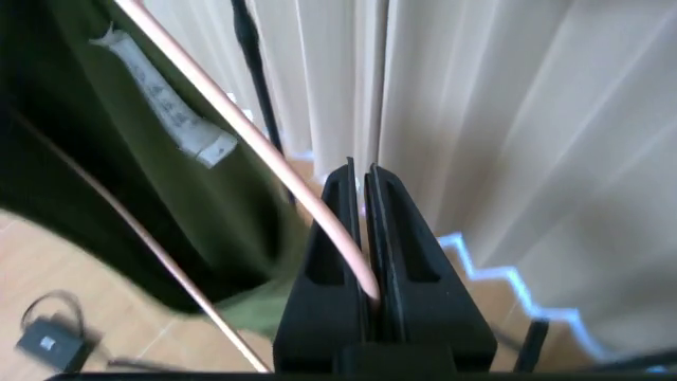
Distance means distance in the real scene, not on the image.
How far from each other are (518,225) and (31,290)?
159.1 cm

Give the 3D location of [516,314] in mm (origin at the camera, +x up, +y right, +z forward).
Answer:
(-373, 539, 1015)

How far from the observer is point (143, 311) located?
1.142m

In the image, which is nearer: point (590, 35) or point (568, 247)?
point (590, 35)

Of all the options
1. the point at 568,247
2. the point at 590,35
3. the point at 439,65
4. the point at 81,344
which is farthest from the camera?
the point at 81,344

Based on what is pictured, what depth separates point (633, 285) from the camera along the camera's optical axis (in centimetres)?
78.6

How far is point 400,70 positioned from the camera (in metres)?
0.638

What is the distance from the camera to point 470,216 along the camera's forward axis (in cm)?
95.4

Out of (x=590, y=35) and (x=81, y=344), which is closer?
(x=590, y=35)

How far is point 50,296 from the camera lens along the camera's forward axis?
1191 mm

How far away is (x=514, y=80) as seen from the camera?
0.555 meters

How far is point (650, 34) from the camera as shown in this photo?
43.7cm

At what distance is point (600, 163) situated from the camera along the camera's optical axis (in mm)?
592

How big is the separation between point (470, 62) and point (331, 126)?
15.22 inches

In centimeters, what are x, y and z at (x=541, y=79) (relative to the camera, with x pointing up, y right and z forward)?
(17.8, 33.8, 56.1)

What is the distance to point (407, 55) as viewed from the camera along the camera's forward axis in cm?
60.8

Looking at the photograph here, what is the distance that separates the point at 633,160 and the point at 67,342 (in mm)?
1505

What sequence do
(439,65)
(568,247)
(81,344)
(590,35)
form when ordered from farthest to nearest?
(81,344) → (568,247) → (439,65) → (590,35)

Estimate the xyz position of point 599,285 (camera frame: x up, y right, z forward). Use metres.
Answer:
(-0.240, 0.659, 0.851)

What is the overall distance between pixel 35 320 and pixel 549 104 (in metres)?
1.568

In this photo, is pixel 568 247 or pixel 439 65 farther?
pixel 568 247

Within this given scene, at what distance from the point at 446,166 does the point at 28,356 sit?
1.395 metres

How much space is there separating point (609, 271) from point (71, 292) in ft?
5.293
